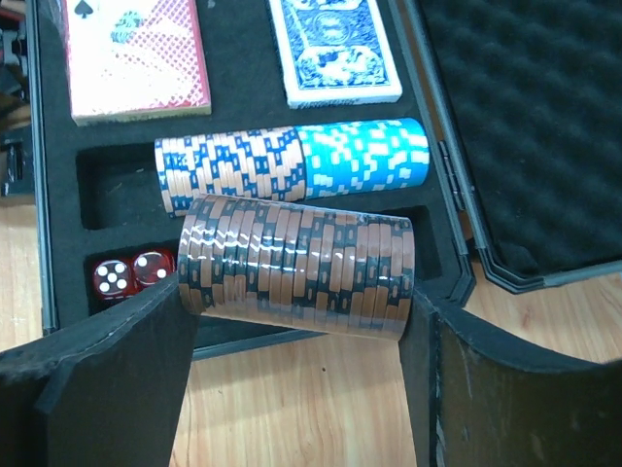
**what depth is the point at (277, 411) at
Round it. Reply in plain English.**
I'd say 24 cm.

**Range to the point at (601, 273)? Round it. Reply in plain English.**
Looks like 20 cm.

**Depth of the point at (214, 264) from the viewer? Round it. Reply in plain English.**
12 cm.

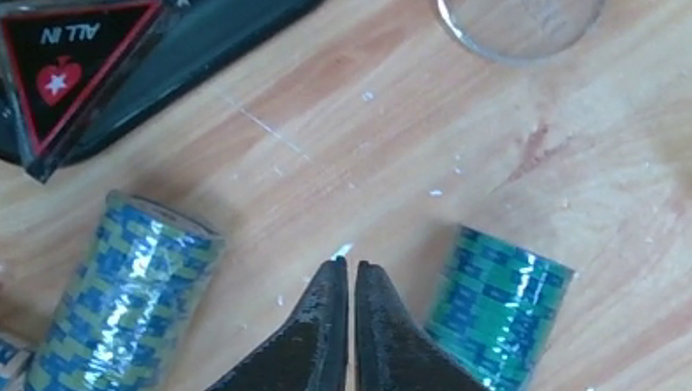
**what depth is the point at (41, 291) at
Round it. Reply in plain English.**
I'd say 26 cm.

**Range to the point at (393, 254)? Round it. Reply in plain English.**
Looks like 26 cm.

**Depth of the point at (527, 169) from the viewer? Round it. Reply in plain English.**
26 cm.

